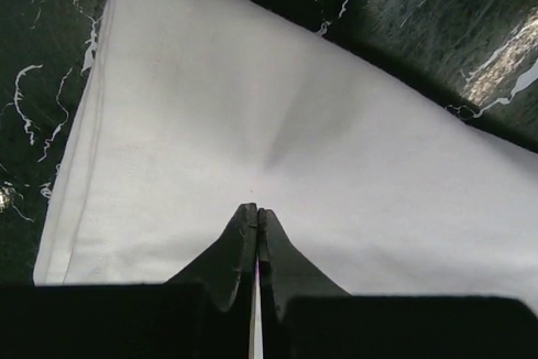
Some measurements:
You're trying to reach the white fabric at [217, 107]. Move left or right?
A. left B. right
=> A.
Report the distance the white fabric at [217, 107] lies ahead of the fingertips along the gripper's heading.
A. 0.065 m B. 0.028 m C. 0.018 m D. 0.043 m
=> B.
